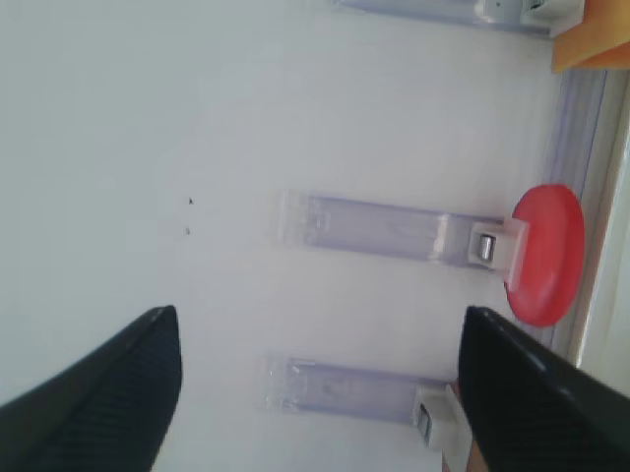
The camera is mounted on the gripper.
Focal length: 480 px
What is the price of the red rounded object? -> Its price cannot be determined from the photo.
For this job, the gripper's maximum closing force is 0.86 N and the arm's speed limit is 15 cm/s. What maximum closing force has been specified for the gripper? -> 0.86 N
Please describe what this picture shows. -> The picture shows a pale surface with clear plastic strips fitted with small pusher-like pieces, a red rounded object and part of an orange object on the right, and two dark, blurred gripper fingers at the bottom.
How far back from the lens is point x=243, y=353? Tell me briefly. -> Estimated at 33.5 centimeters.
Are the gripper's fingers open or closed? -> The gripper's fingers are open.
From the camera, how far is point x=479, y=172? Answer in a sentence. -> The depth is 31.9 centimeters.
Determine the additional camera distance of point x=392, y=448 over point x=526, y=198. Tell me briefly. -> Approximately 5.2 centimeters.
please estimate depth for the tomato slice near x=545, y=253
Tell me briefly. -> Roughly 25.9 centimeters from the viewpoint.
